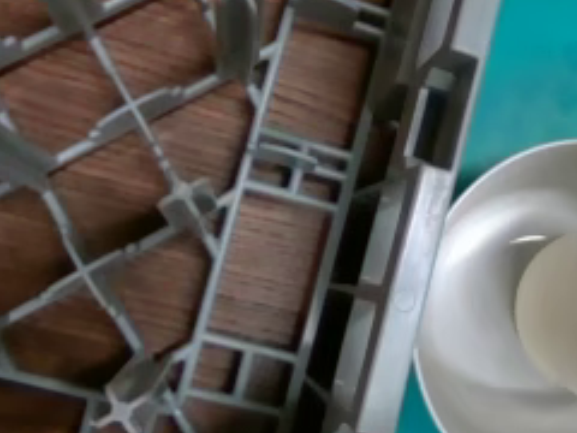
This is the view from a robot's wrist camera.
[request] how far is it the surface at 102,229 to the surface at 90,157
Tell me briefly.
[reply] Looks like 2.5 cm.
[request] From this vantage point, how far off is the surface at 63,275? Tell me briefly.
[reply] It's roughly 27.4 cm from the lens.
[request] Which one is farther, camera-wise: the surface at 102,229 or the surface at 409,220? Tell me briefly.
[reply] I'd go with the surface at 102,229.
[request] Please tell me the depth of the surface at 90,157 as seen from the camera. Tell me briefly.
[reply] Approximately 27.7 cm.
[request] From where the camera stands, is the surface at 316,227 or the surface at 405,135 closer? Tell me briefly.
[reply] That's the surface at 405,135.
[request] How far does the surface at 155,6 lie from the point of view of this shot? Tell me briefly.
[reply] I'd estimate 28.5 cm.
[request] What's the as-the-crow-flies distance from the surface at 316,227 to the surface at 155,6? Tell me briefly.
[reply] That's roughly 9.6 cm.
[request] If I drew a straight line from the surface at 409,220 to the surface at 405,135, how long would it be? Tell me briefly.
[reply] About 3.4 cm.
